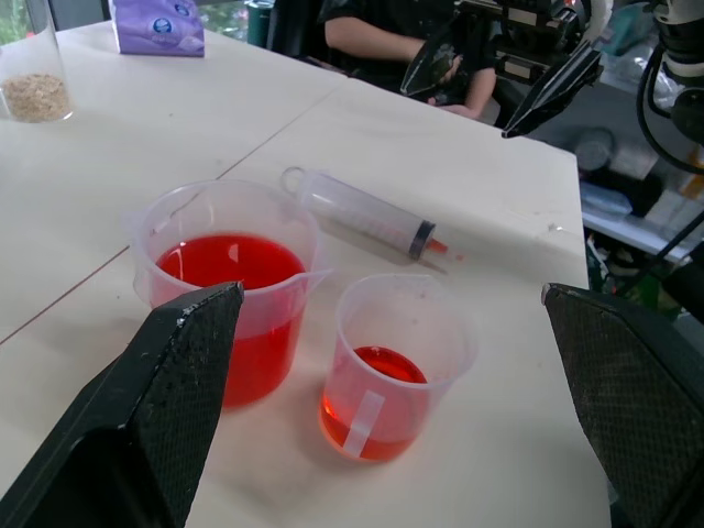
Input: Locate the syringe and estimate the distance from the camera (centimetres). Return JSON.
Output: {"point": [363, 212], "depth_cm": 40.5}
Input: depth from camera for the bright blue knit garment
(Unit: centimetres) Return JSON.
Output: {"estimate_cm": null}
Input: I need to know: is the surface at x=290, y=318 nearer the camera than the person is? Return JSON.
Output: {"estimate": true}
